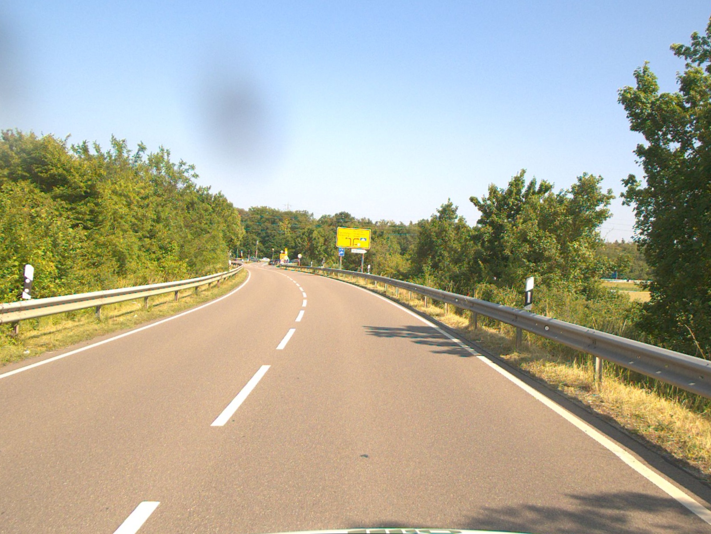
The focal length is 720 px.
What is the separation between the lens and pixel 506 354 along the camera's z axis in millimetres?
12134

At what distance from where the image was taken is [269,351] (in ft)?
39.8

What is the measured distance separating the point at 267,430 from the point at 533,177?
25586mm

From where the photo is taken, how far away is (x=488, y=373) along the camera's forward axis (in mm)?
9969

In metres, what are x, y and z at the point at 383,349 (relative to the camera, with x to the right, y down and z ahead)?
(0.49, 1.37, 12.57)

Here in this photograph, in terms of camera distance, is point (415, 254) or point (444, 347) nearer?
point (444, 347)

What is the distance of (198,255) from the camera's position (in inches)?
1598

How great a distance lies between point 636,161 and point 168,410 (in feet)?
34.0

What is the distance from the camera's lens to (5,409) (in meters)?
7.38

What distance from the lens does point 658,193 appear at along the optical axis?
13793mm

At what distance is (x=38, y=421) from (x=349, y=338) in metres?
8.01

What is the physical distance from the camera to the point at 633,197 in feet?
47.8

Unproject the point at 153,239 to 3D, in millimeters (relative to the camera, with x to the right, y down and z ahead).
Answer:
(-9342, -1228, 33361)

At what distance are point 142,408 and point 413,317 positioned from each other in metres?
12.8

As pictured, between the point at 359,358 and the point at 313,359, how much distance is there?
2.44 feet

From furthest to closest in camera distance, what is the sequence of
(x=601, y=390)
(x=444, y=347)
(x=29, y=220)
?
(x=29, y=220)
(x=444, y=347)
(x=601, y=390)

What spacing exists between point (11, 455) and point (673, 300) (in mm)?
11224

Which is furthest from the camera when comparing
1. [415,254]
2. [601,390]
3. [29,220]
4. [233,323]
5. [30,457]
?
[415,254]

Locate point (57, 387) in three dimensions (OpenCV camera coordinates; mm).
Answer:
(-3554, 1366, 8618)

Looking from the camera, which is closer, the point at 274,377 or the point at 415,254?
the point at 274,377

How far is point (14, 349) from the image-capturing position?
37.2ft

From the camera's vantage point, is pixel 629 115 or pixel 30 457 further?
pixel 629 115

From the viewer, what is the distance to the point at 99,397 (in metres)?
8.04
